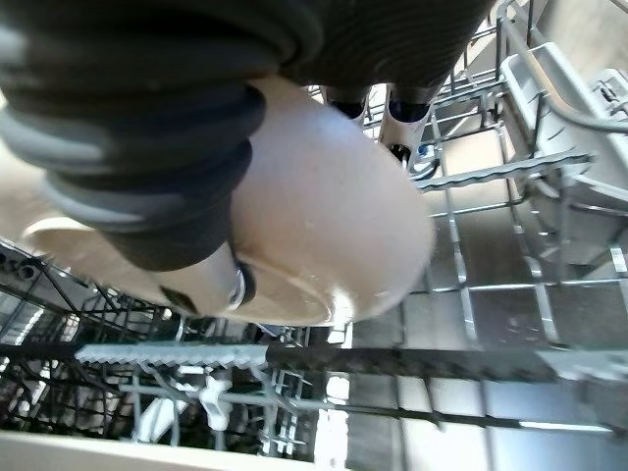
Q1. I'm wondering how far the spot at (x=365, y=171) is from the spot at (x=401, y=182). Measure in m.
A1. 0.018 m.

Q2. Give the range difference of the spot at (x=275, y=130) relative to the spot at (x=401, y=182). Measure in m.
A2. -0.021 m.

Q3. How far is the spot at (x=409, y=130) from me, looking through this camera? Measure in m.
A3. 0.134 m.

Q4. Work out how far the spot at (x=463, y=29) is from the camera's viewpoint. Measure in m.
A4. 0.074 m.

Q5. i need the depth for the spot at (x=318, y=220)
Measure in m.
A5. 0.080 m.

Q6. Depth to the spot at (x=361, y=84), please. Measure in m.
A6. 0.087 m.

